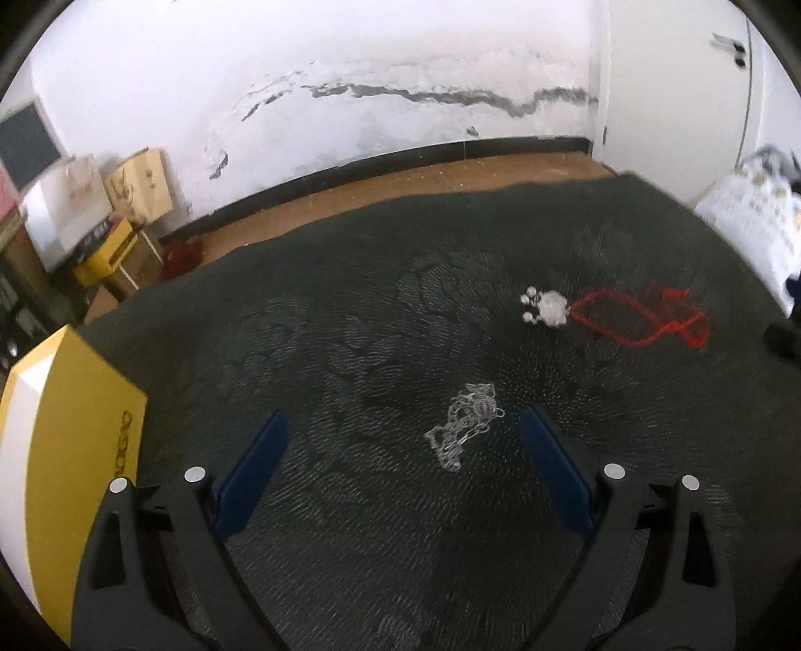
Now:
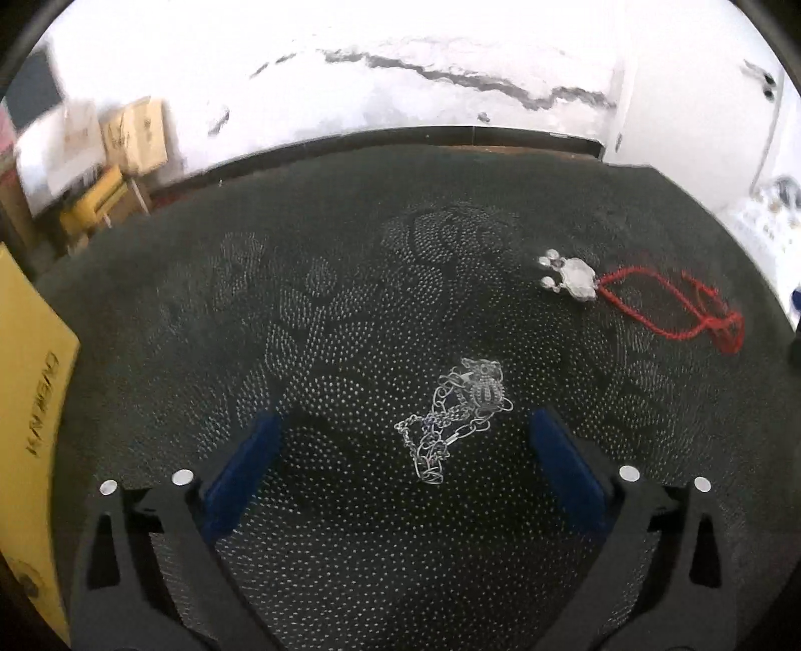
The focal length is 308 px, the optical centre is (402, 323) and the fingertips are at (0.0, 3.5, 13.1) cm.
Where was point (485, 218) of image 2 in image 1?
[476, 266]
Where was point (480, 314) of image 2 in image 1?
[477, 349]
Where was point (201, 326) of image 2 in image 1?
[267, 379]
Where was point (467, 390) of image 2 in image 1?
[471, 406]
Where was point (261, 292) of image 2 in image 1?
[311, 348]
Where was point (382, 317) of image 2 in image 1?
[406, 360]
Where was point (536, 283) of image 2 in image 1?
[518, 318]
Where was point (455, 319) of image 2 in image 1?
[459, 355]
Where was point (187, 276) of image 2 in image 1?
[241, 338]
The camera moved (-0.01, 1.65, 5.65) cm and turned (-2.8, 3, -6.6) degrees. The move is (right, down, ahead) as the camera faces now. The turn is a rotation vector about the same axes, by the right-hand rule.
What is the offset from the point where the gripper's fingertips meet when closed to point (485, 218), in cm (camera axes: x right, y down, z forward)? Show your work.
Match in image 1: (476, 266)
Lens distortion: too large to triangulate
Depth by eye: about 19.1 cm
Right of the camera: about 5.5 cm
Down from the camera: about -7.0 cm
From the fingertips = (right, down, depth) - fingertips = (5.5, -7.0, 19.1) - (0.0, 3.5, 13.1) = (5.5, -10.5, 6.0) cm
Between the fingers? no
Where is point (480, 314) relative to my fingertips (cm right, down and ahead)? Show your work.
Match in image 1: (477, 349)
Lens distortion: small
With the camera's turn undone = (477, 349) rotated by (2.8, -3, 6.6) degrees = (457, 341)
Shift in y = 341 - 314 = 27 px
Pixels from centre = 341 - 323 = 18 px
Depth = (focal length * move down - pixels from centre * move ahead) / shift = (308 * 1.65 - 18 * 5.65) / 27 = (508.2 - 101.7) / 27 = 406.5 / 27 = 15.1 cm
Right of the camera = (x - centre x) * depth / focal length = (480 - 402) * 15.1 / 308 = 3.8 cm
Down from the camera = (y - centre y) * depth / focal length = (314 - 323) * 15.1 / 308 = -0.4 cm
From the fingertips = (right, down, depth) - fingertips = (3.8, -0.4, 15.1) - (0.0, 3.5, 13.1) = (3.8, -3.9, 2.0) cm
Between the fingers? no
